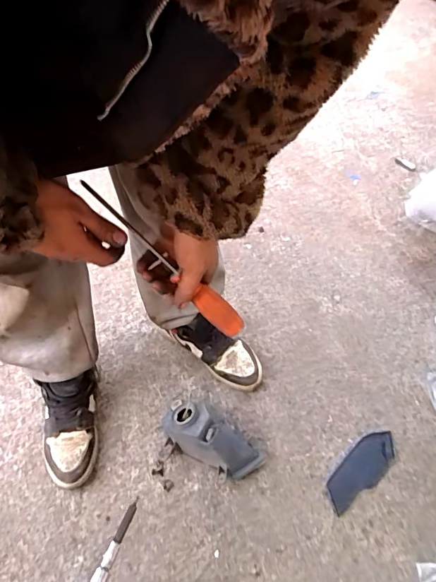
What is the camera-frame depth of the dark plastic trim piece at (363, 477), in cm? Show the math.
Edges: (392, 436), (330, 502)
True span across the line of sight: about 17.1 cm
Span in pixels = sqrt((392 - 330)^2 + (502 - 436)^2) = 91 px
Focal length: about 430 px
Depth = focal length * true span / span in pixels = 430 * 17.1 / 91 = 80.8 cm
